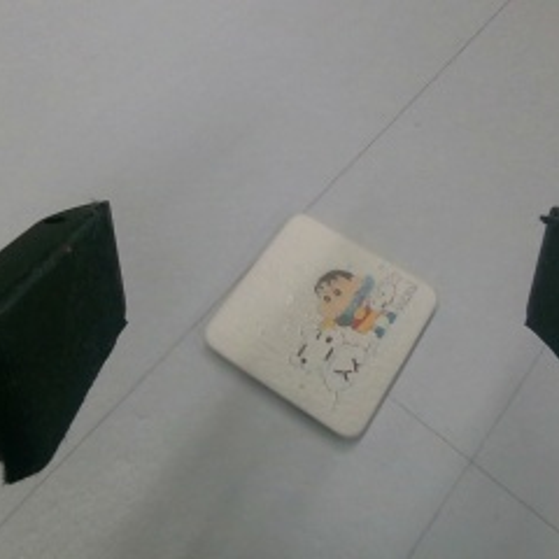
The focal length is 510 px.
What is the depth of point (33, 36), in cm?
22.1
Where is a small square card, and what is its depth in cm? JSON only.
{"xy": [322, 317], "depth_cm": 16.2}
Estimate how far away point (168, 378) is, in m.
0.160
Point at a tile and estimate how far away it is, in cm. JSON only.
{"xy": [483, 529], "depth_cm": 14.2}
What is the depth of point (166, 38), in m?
0.221
